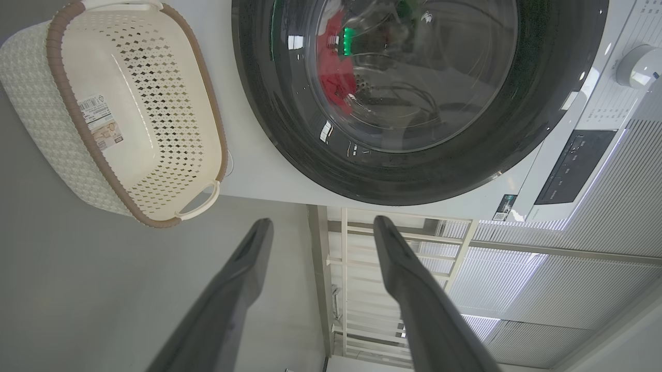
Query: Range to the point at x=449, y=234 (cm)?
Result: 165.4 centimeters
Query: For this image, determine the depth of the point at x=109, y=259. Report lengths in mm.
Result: 427 millimeters
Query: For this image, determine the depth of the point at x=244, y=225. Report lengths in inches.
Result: 34.9 inches
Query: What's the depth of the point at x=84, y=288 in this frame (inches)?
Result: 15.2 inches
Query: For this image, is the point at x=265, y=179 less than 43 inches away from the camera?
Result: Yes
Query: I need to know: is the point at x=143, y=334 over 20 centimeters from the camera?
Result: Yes
